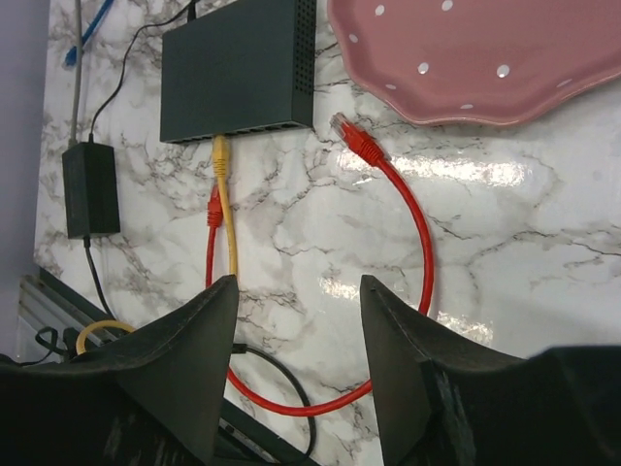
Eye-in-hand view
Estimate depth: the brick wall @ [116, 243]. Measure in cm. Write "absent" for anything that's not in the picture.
absent
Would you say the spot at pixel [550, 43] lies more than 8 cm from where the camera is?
Yes.
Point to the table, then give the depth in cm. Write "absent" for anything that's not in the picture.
[505, 223], 20.6 cm
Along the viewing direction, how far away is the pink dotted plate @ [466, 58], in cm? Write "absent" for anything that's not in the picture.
The distance between the lens and the pink dotted plate @ [466, 58] is 20.7 cm.
